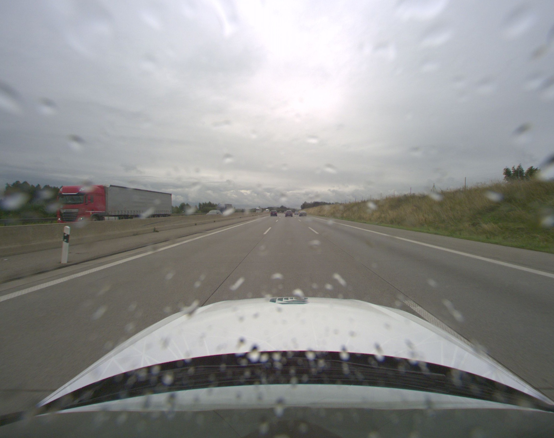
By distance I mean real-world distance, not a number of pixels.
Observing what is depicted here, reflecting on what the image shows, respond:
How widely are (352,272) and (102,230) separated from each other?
1149cm

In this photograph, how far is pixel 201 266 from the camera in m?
6.60

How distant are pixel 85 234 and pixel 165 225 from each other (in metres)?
6.64

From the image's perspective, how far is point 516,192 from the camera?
50.6ft

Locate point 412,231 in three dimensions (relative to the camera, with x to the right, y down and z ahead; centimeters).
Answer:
(901, 84, 1529)

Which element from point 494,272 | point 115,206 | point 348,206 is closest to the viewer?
point 494,272

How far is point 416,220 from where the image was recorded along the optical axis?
876 inches

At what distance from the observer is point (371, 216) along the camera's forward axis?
34.6m

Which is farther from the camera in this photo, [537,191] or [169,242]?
[537,191]

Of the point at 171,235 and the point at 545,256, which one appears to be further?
the point at 171,235

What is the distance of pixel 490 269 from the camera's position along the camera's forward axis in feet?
18.5

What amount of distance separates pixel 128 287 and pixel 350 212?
155ft

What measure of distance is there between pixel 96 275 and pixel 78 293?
1415mm

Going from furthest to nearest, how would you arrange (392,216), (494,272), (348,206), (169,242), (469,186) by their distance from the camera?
(348,206) → (392,216) → (469,186) → (169,242) → (494,272)

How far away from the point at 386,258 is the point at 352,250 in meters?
1.77

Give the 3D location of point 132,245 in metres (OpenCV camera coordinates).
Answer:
(-6.46, 1.14, 10.79)

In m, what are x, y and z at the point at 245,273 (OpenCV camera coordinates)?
(-0.77, 1.30, 5.83)

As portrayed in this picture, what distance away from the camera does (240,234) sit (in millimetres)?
15086

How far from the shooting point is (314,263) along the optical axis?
22.1 feet

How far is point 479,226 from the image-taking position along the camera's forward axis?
1521 centimetres

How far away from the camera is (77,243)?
32.4 feet

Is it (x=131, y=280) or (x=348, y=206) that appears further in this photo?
(x=348, y=206)

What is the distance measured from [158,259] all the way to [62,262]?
106 inches
